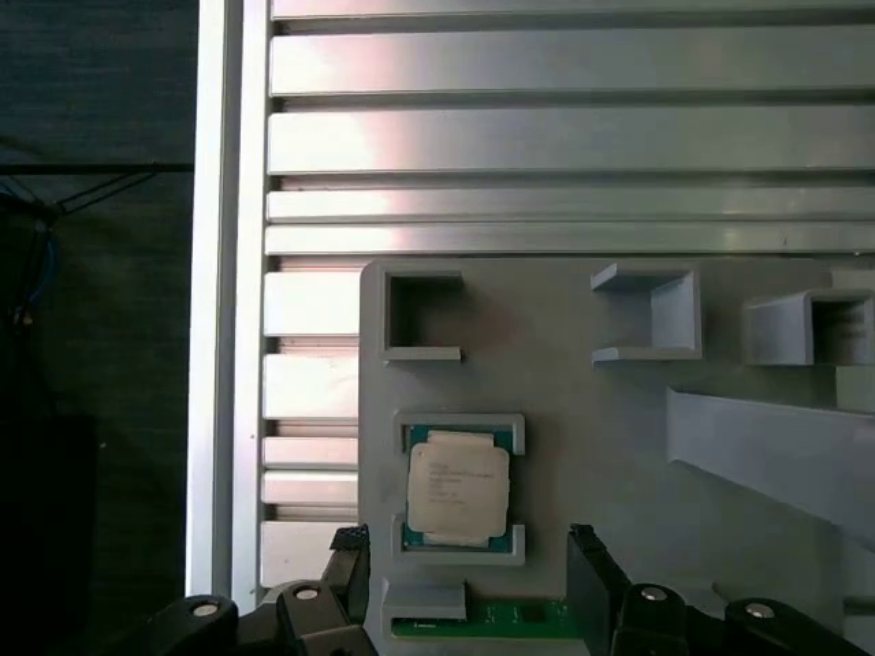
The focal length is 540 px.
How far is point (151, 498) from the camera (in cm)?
110.3
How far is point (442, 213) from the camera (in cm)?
26.2
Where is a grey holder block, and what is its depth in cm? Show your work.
Location: (834, 340)
Endpoints: (810, 290), (810, 365)
Apparent span = 365 - 290 = 75 px
Real span ≈ 2.9 cm
Depth = focal length * real span / apparent span = 540 * 2.9 / 75 = 20.9 cm
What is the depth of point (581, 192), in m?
0.260
